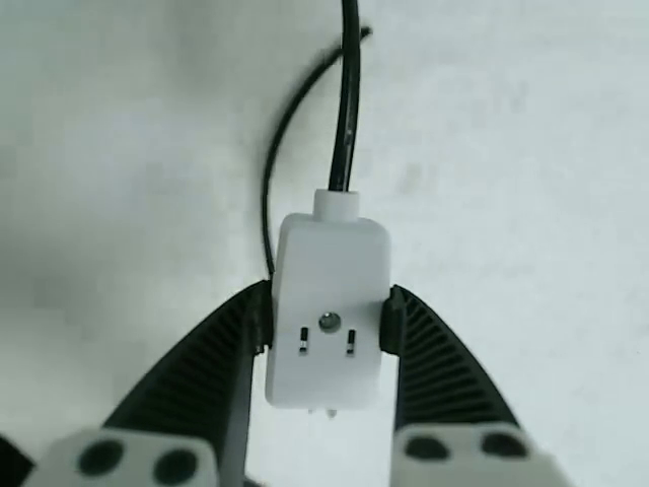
(1) I'm checking: the surface at x=87, y=57 further than 340 millimeters from the camera? Reply YES or NO.
Solution: NO
(2) Give me the depth of the surface at x=580, y=166. Measure in mm.
Solution: 195 millimeters
(3) What distance is the white socket at x=327, y=263 from the camera at, in mm?
Solution: 125 millimeters
